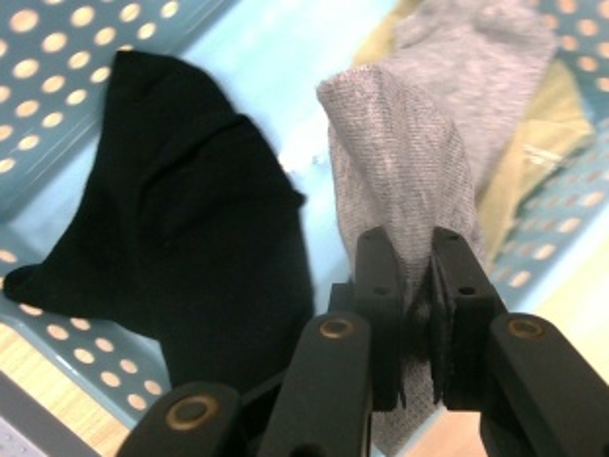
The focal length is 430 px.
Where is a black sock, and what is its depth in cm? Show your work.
Position in the image: (176, 235)
Edges: (88, 178), (311, 289)
Span in the image = sqrt((311 - 88)**2 + (289 - 178)**2) = 249 px
Physical span ~ 12.1 cm
Depth = focal length * physical span / span in the image = 430 * 12.1 / 249 = 20.9 cm
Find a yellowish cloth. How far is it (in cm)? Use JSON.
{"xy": [541, 127], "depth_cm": 21.2}
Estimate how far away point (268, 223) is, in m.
0.216
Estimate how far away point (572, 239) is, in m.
0.162
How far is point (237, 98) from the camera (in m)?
0.223
